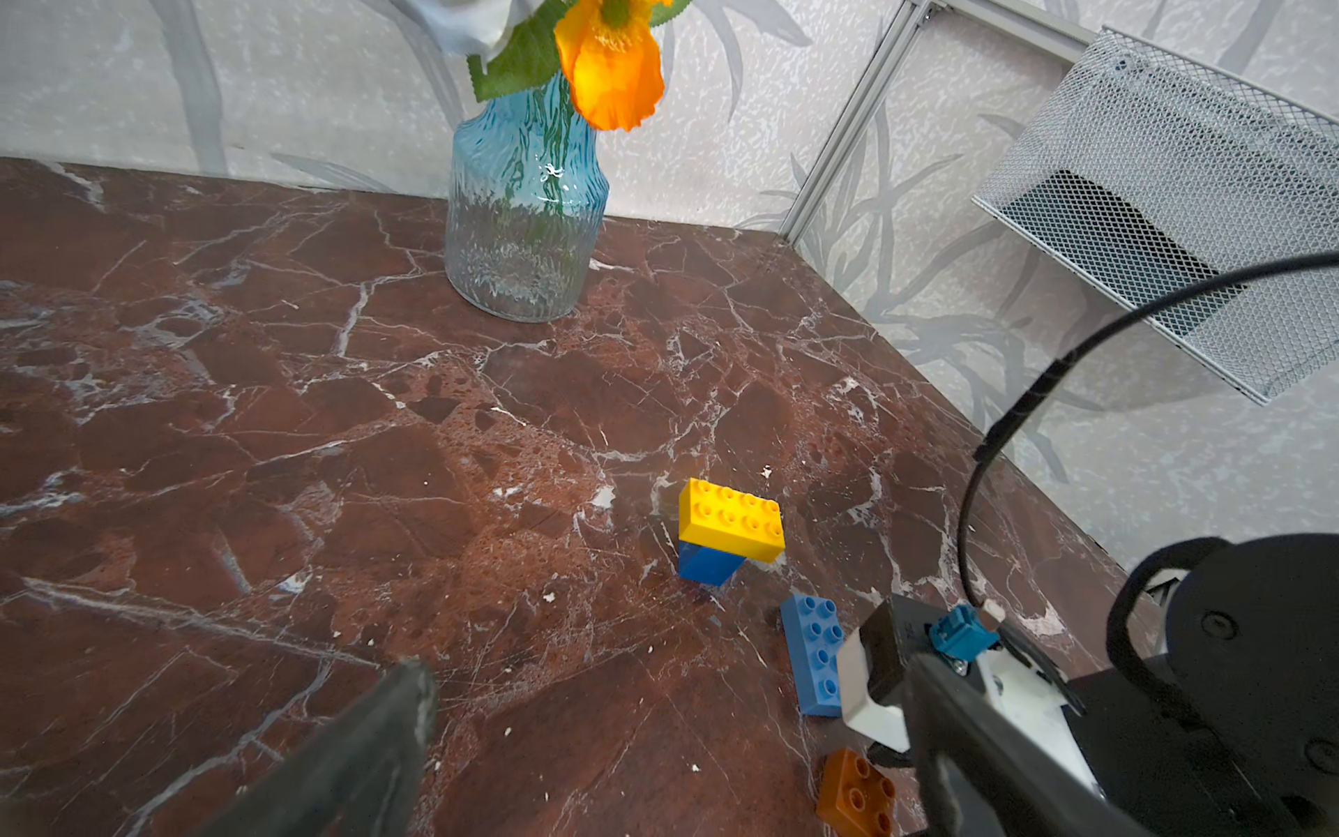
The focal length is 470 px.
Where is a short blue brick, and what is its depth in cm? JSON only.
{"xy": [709, 563], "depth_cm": 30.3}
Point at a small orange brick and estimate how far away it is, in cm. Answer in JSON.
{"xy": [855, 800], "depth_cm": 24.9}
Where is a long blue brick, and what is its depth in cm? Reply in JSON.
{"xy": [814, 652], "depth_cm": 29.1}
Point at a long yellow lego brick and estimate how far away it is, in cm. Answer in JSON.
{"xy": [731, 518], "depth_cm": 28.5}
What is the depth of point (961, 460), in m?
0.569
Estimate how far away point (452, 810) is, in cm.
19.9
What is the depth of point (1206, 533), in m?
0.556
